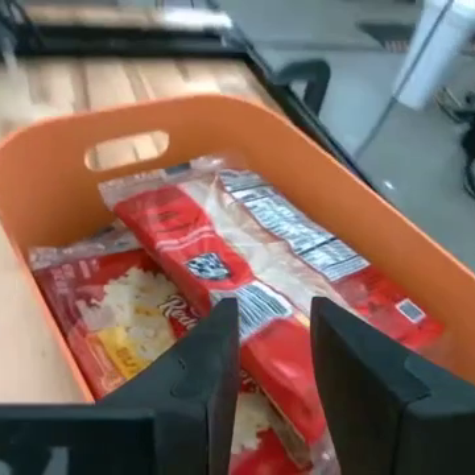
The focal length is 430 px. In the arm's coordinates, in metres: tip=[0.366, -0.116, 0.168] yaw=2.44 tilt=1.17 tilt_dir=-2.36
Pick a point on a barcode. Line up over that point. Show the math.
Barcode: at (263, 305)
Spot straight below the gripper: below the picture
Error right in the picture ≈ 0.016 m
Error up in the picture ≈ 0.060 m
Picture right, in the arm's axes = (cos(yaw), sin(yaw)) = (cos(2.44), sin(2.44)) = (-0.764, 0.645)
Picture up, in the arm's axes = (-sin(yaw), cos(yaw)) = (-0.645, -0.764)
Move = error right × picture right + error up × picture up = 0.016 × (-0.764, 0.645) + 0.060 × (-0.645, -0.764) = (-0.051, -0.036) m
Target = tip + move = (0.366, -0.116) + (-0.051, -0.036) = (0.315, -0.152) m
Length of the move = √((-0.051)² + (-0.036)²) = 0.062 m
Lined up to begin with (within 0.02 m)? 0.062 ≥ 0.02, so no
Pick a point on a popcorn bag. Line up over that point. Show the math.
Popcorn bag: at (236, 246)
Spot straight below the gripper: below the picture
Error right in the picture ≈ 0.004 m
Error up in the picture ≈ 0.099 m
Picture right, in the arm's axes = (cos(yaw), sin(yaw)) = (cos(2.44), sin(2.44)) = (-0.764, 0.645)
Picture up, in the arm's axes = (-sin(yaw), cos(yaw)) = (-0.645, -0.764)
Move = error right × picture right + error up × picture up = 0.004 × (-0.764, 0.645) + 0.099 × (-0.645, -0.764) = (-0.067, -0.073) m
Target = tip + move = (0.366, -0.116) + (-0.067, -0.073) = (0.299, -0.189) m
Length of the move = √((-0.067)² + (-0.073)²) = 0.099 m
Lined up to begin with (within 0.02 m)? 0.099 ≥ 0.02, so no
